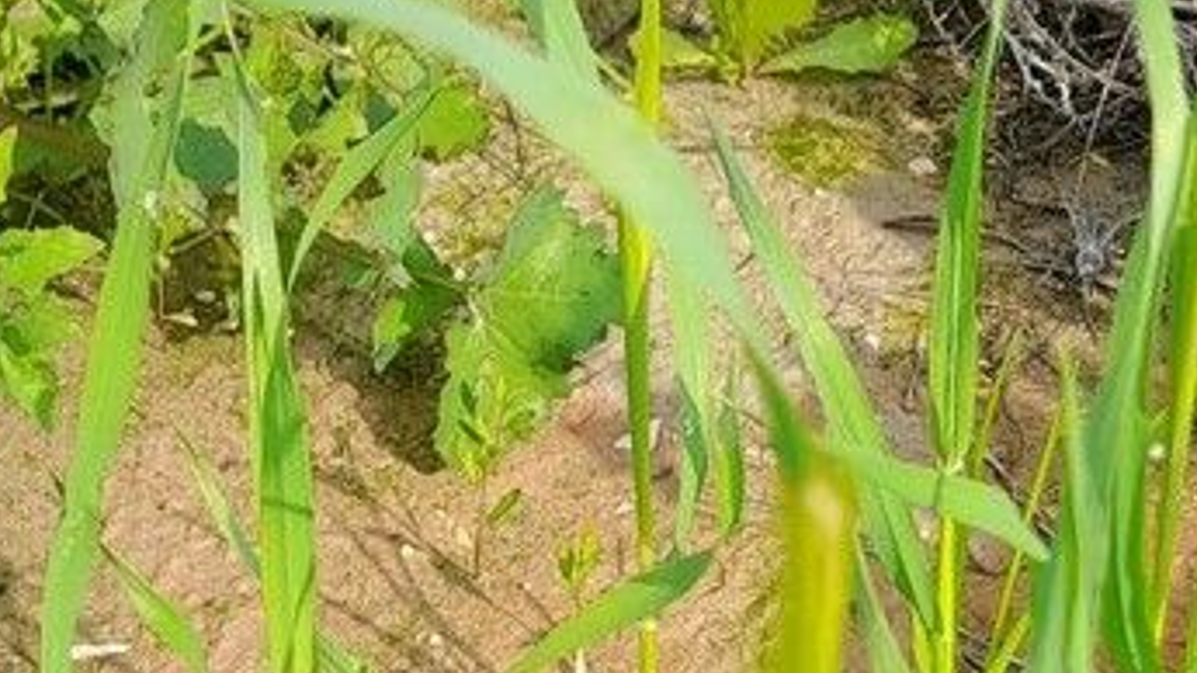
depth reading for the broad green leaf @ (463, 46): 0.581 m
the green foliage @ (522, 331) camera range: 1.093 m
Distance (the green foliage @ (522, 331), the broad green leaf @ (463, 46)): 0.512 m
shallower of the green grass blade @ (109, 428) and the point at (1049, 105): the green grass blade @ (109, 428)
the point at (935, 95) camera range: 1.265 m
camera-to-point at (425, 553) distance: 1.118 m
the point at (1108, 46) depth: 1.245 m
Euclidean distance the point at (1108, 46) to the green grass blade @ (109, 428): 0.605 m
